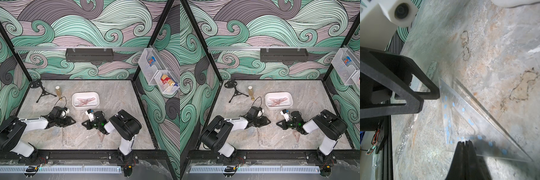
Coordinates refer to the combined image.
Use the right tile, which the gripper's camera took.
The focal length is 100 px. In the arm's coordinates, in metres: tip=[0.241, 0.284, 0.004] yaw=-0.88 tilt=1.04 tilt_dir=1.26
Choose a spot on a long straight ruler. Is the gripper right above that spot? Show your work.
Long straight ruler: pixel (405, 137)
Going straight down, the gripper lands at: (467, 145)
Error right in the image: about -0.170 m
Error up in the image: about -0.003 m
Image right, in the arm's axes = (cos(yaw), sin(yaw)) = (cos(-0.88), sin(-0.88)) = (0.637, -0.771)
Image up, in the arm's axes = (-sin(yaw), cos(yaw)) = (0.771, 0.637)
Move = error right * image right + error up * image up = -0.170 * (0.637, -0.771) + (-0.003) * (0.771, 0.637) = (-0.111, 0.129) m
Target = tip + move = (0.241, 0.284) + (-0.111, 0.129) = (0.130, 0.413) m
Distance to move = sqrt((-0.111)^2 + 0.129^2) = 0.170 m
Lined up (within 0.02 m)? 0.170 >= 0.02, so no
